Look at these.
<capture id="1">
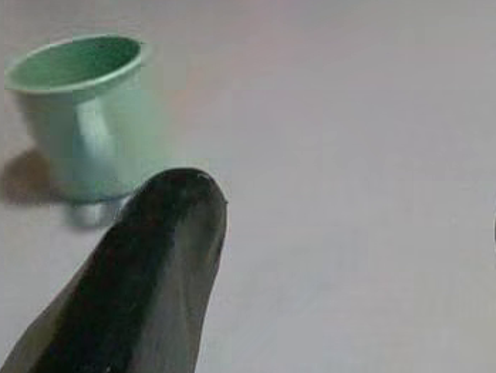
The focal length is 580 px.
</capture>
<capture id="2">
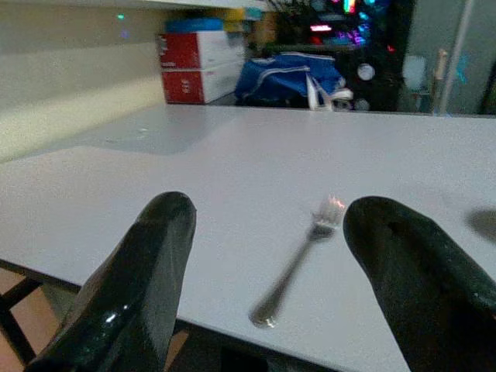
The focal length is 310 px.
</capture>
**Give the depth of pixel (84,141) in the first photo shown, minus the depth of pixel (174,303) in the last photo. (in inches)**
9.6 inches

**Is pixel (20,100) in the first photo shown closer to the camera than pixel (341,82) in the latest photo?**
yes

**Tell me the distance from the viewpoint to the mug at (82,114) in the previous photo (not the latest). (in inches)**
roughly 12.5 inches

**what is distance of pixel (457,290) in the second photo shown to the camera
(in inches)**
roughly 2.4 inches

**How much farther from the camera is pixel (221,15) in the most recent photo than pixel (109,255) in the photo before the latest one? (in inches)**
35.1 inches

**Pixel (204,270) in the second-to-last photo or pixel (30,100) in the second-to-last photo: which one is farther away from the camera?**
pixel (30,100) in the second-to-last photo

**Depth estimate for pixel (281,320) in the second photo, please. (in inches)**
roughly 9.7 inches

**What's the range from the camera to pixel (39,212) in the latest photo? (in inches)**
roughly 16.3 inches

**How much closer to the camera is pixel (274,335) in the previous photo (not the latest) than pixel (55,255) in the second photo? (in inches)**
3.4 inches

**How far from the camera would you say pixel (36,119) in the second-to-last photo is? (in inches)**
roughly 12.7 inches

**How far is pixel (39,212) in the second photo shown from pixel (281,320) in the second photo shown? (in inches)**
roughly 13.8 inches

